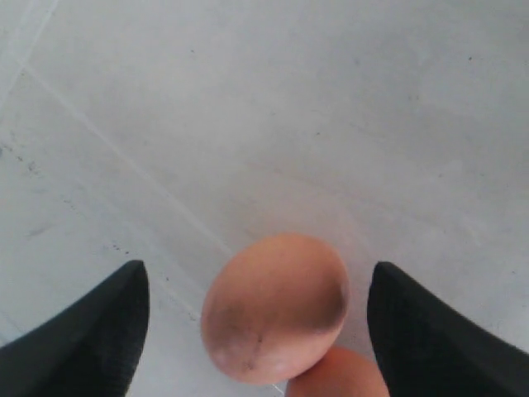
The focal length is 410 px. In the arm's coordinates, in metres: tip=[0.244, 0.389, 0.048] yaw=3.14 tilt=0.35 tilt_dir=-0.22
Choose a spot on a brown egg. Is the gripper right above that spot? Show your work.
Brown egg: pixel (274, 308)
Spot straight below the gripper: (262, 287)
Gap right in the picture ≈ 0.004 m
Gap up in the picture ≈ -0.004 m
Picture right, in the arm's axes = (cos(yaw), sin(yaw)) = (cos(3.14), sin(3.14)) = (-1.000, 0.002)
Picture up, in the arm's axes = (-sin(yaw), cos(yaw)) = (-0.002, -1.000)
Move = gap right · picture right + gap up · picture up = 0.004 · (-1.000, 0.002) + (-0.004) · (-0.002, -1.000) = (-0.004, 0.004) m
Target = tip + move = (0.244, 0.389) + (-0.004, 0.004) = (0.240, 0.393) m
Distance to move = √((-0.004)² + 0.004²) = 0.006 m
Lined up (within 0.02 m)? 0.006 < 0.02, so yes
